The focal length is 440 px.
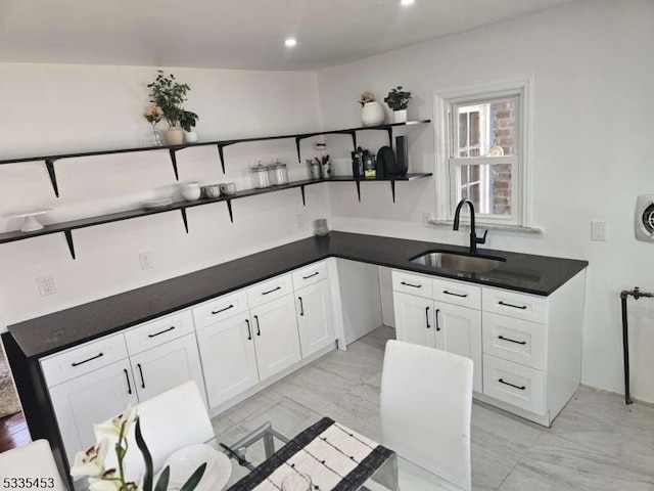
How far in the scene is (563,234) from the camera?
110 inches

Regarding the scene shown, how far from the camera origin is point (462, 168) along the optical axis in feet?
10.7

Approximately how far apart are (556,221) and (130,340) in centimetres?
267

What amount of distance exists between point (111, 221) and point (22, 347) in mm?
812

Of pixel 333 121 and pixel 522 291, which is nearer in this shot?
pixel 522 291

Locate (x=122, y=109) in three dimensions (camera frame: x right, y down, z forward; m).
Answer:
(-1.34, -0.88, 2.89)

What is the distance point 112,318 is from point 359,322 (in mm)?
2014

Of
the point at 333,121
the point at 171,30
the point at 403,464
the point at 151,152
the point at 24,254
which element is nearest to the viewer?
the point at 403,464

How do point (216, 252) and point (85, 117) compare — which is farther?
point (216, 252)

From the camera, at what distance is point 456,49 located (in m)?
3.02

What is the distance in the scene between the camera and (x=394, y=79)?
3410mm

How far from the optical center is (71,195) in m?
2.74

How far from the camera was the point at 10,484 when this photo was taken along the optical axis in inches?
59.0

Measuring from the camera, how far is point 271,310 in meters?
3.15

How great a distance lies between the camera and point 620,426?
2516 millimetres

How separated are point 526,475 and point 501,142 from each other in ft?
6.59

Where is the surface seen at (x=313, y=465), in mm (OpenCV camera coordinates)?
(-46, 732, 1475)

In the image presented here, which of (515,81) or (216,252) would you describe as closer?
(515,81)

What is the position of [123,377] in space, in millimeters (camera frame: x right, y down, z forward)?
(-1146, 744, 2494)

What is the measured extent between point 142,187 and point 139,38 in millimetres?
1056

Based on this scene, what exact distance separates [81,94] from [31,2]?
1.18 meters

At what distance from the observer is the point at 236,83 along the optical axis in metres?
3.46

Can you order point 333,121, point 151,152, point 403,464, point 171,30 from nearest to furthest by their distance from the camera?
1. point 403,464
2. point 171,30
3. point 151,152
4. point 333,121
